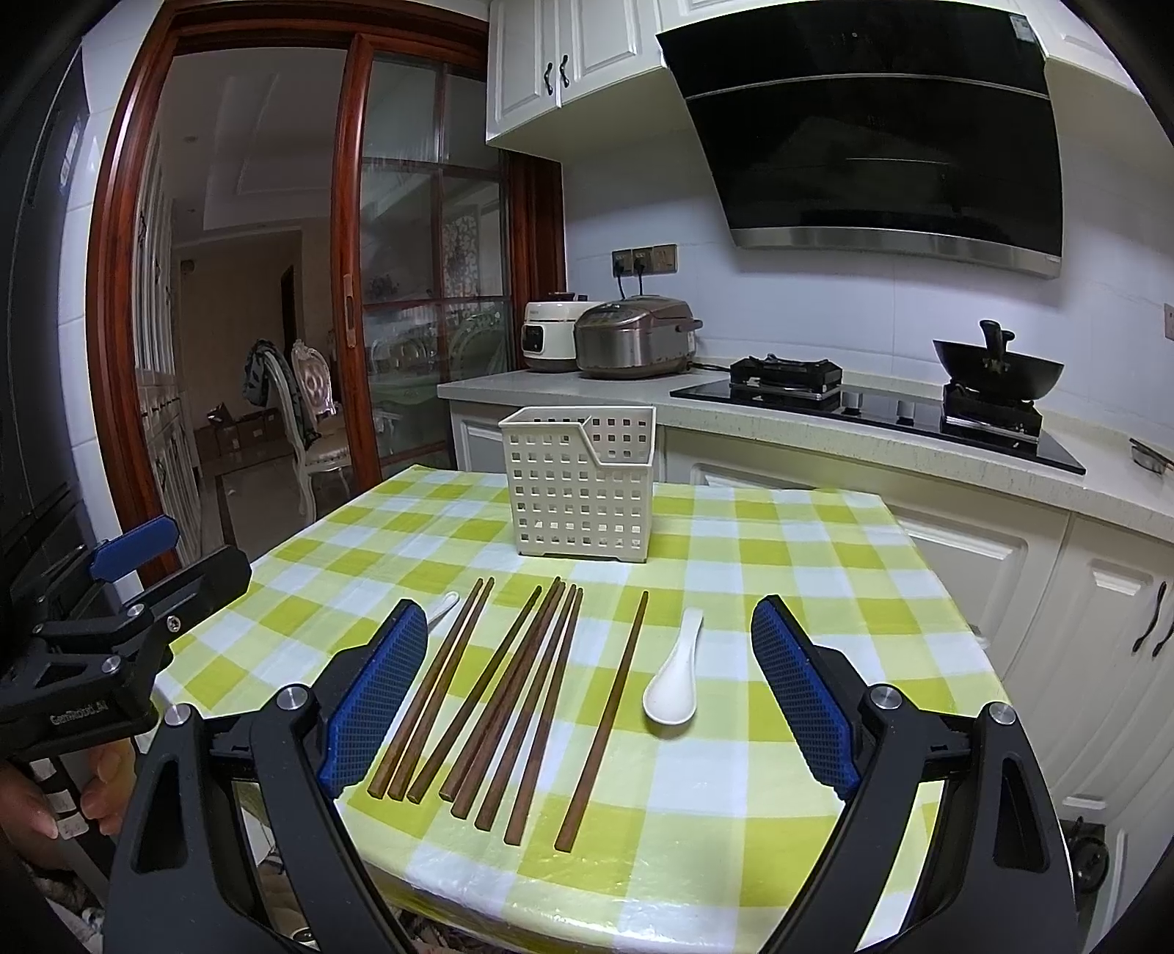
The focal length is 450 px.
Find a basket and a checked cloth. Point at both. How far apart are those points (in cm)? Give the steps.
Basket: pixel (577, 465), depth ~ 43.9 cm
Checked cloth: pixel (706, 823), depth ~ 19.2 cm
Offset across the image ~ 21.9 cm
Depth offset = 43.9 - 19.2 = 24.7 cm
Total distance = sqrt(offset across the image**2 + depth offset**2) = sqrt(21.9**2 + 24.7**2) = 33.0 cm
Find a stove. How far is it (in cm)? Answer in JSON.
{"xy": [768, 382], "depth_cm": 88.8}
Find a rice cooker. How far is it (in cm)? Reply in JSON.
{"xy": [548, 329], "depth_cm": 130.9}
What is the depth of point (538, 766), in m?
0.24
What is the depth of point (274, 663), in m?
0.31
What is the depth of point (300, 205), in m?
3.40
